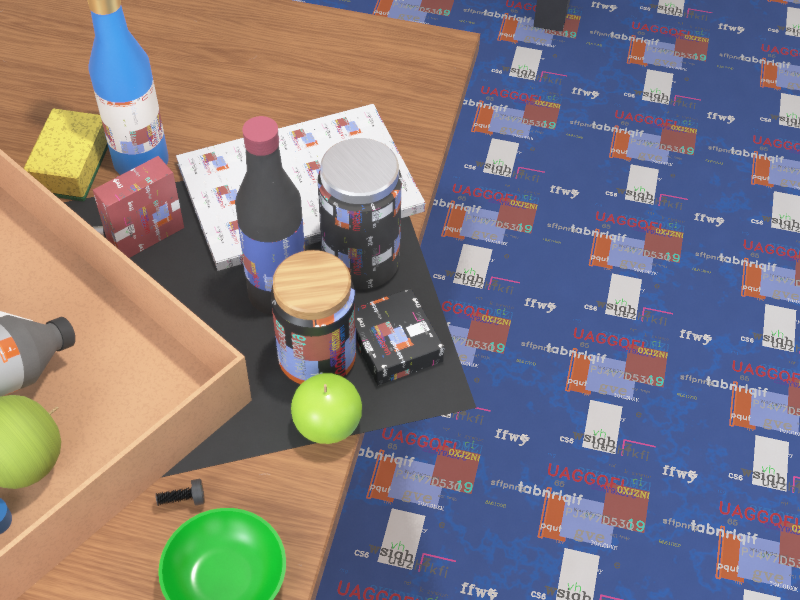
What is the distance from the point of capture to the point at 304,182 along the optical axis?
1.258 metres

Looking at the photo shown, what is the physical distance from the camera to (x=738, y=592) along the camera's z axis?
1.695 metres

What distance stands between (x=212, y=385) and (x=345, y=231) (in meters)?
0.194

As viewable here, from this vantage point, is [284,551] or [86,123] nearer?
[284,551]

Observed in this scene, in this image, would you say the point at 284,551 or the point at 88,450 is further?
the point at 88,450

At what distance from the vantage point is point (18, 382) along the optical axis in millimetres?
1050

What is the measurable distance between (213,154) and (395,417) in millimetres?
373

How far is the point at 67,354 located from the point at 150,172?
19.4cm

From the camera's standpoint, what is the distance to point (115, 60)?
45.23 inches

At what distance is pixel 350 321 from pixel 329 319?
34 millimetres

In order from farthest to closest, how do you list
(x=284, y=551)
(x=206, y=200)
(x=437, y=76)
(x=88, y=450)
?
1. (x=437, y=76)
2. (x=206, y=200)
3. (x=88, y=450)
4. (x=284, y=551)

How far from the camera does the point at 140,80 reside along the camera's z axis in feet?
3.848

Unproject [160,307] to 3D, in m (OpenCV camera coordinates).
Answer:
(-0.227, 0.007, 1.125)

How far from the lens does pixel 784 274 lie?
2033 mm

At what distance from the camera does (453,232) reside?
6.806 ft

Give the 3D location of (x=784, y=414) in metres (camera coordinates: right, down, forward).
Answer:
(0.605, 0.180, 1.870)

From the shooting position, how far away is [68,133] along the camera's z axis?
4.130ft
